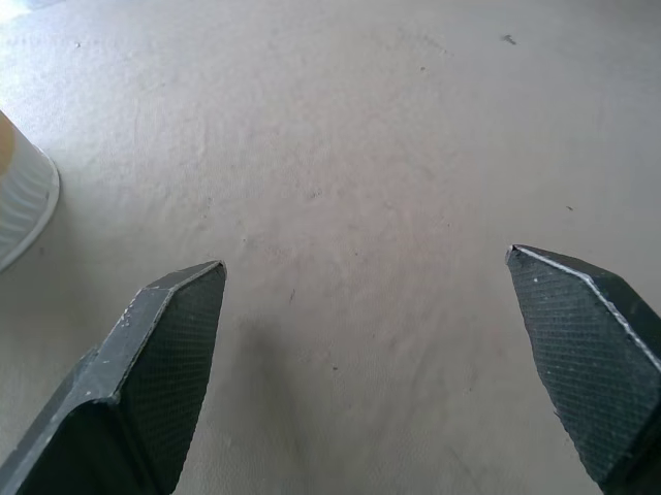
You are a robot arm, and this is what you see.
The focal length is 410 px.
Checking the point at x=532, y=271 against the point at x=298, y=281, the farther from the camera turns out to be the point at x=298, y=281.
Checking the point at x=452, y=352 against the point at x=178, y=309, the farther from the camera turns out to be the point at x=452, y=352.
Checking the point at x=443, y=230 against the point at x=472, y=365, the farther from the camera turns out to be the point at x=443, y=230.
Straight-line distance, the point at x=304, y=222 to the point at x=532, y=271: 2.7 inches.
